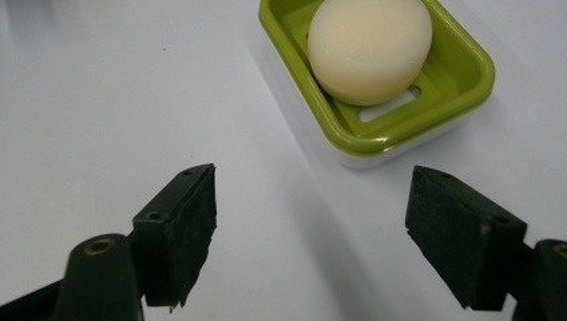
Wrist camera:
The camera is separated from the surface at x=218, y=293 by 16 centimeters.
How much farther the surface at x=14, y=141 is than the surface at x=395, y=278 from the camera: 7 centimeters.
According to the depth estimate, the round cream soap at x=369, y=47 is 14 centimeters from the camera.
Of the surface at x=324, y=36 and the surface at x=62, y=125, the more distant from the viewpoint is the surface at x=62, y=125.
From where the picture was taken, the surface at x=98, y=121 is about 21 centimeters away.
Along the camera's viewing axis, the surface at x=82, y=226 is 19 centimeters out.
